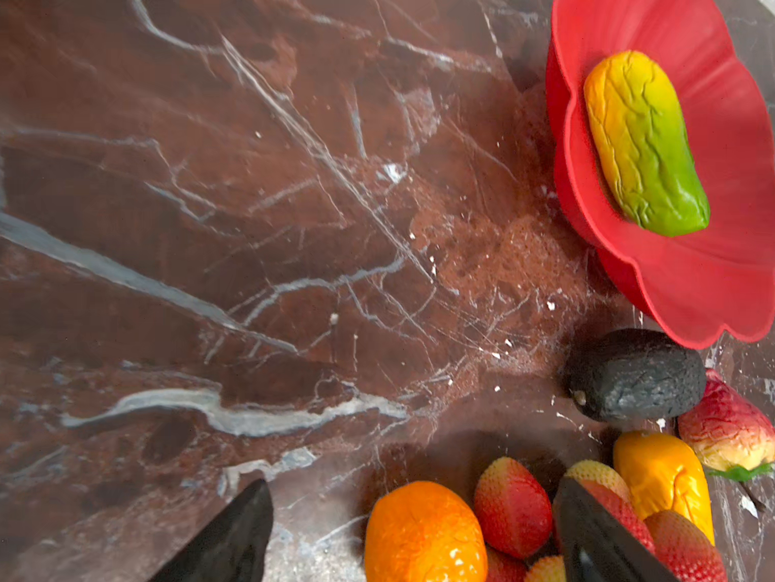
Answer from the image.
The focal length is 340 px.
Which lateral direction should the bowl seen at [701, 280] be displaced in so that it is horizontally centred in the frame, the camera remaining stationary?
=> Left
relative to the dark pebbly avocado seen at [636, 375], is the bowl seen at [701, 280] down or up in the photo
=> Up
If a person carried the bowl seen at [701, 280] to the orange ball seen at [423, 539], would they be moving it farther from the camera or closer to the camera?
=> Closer
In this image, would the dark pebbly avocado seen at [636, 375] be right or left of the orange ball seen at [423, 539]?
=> Right
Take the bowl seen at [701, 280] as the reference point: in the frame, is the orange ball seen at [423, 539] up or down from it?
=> Down
